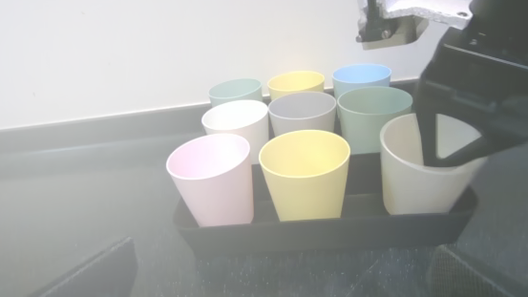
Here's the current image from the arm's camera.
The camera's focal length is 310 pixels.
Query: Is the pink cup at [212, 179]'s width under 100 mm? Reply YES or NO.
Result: YES
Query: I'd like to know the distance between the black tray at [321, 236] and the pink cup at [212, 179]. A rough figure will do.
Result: approx. 106 mm
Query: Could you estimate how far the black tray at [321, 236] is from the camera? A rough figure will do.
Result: approx. 269 mm
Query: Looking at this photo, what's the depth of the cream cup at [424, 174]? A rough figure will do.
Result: approx. 227 mm
